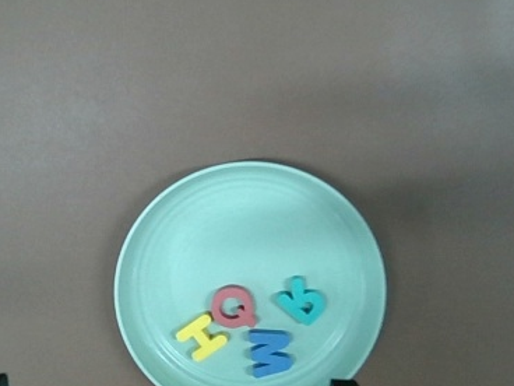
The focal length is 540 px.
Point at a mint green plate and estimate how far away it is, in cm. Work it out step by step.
Pixel: (253, 225)
Opposite edges: (115, 290), (384, 290)
Apparent size = 384 − 115 = 269 px
Physical size ≈ 19.8 cm
Depth = focal length × physical size / apparent size = 540 × 19.8 / 269 = 39.7 cm
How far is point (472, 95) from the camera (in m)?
0.40
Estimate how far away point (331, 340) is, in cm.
42.1
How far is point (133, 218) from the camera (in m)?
0.42
